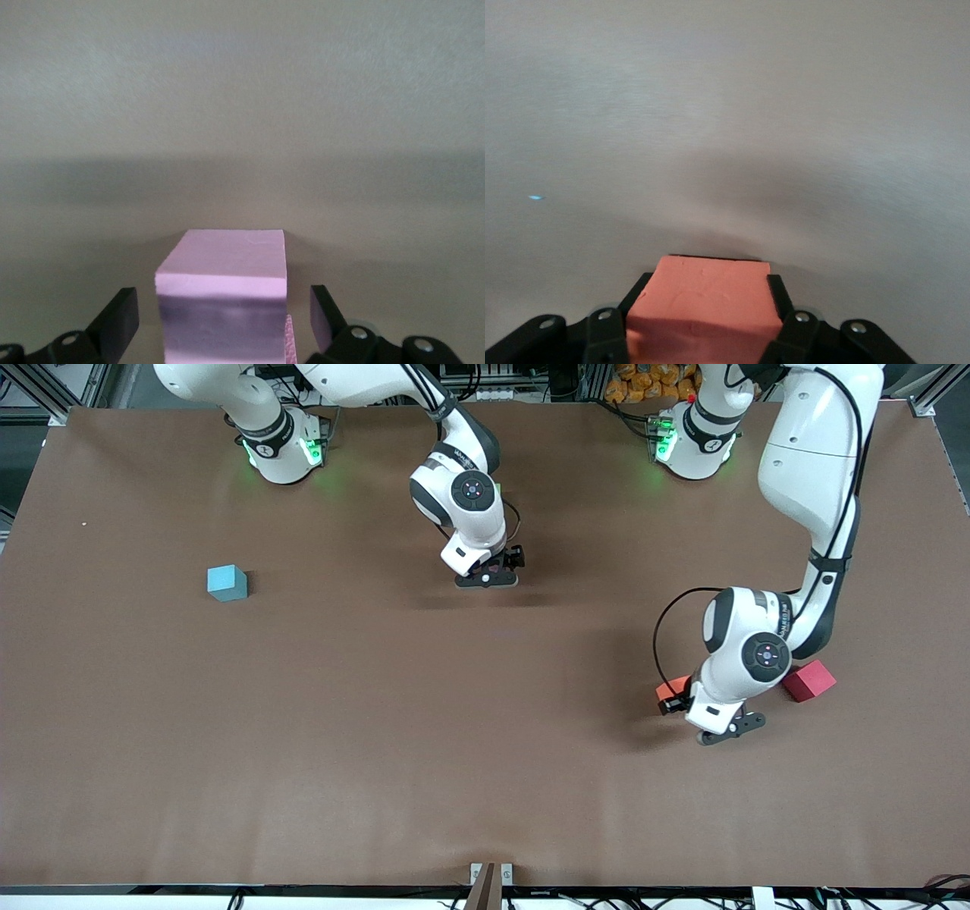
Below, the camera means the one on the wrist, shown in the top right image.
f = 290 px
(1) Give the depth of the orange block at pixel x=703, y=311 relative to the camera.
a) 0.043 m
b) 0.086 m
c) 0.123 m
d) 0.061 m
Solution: c)
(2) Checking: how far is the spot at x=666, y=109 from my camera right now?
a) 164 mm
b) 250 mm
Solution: a)
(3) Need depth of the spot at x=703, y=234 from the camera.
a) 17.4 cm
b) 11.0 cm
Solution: a)
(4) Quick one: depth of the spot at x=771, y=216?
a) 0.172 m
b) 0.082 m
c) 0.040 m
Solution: a)
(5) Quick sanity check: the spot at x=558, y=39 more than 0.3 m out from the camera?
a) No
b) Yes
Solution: a)
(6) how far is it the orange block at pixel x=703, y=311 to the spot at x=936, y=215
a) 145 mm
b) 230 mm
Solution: a)
